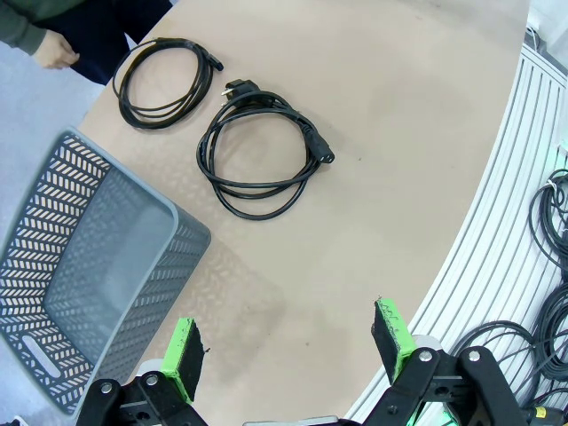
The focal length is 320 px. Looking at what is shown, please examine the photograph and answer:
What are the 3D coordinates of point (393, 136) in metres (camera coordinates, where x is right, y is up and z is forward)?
(0.157, 0.114, 0.409)

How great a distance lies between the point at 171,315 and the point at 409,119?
421 millimetres

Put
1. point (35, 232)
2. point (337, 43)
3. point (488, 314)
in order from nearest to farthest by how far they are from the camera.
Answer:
point (35, 232) < point (488, 314) < point (337, 43)

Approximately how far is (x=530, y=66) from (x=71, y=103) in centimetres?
192.8

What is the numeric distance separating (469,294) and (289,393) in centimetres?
27.8

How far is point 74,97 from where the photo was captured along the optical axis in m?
1.426

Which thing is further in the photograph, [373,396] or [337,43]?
[337,43]

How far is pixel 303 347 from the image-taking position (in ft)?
1.245

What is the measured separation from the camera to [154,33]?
473 mm

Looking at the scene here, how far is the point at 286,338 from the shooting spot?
38.3 cm

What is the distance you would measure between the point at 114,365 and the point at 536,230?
2.059ft

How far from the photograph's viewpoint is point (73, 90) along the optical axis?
143.5 cm

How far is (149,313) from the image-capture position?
34.2 centimetres

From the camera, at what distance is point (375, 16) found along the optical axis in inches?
17.61

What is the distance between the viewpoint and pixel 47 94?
1.457 m

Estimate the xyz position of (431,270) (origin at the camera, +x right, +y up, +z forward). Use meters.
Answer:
(0.198, -0.065, 0.379)

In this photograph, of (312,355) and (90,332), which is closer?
(312,355)

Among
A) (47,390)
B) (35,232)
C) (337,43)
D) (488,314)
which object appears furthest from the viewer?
(337,43)

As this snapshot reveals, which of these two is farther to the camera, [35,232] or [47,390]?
[35,232]

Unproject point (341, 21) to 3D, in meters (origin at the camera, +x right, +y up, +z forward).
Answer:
(0.103, 0.322, 0.447)

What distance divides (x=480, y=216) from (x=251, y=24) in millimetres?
457

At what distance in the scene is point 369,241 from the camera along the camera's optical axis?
39.1cm

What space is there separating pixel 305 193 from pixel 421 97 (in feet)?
0.742
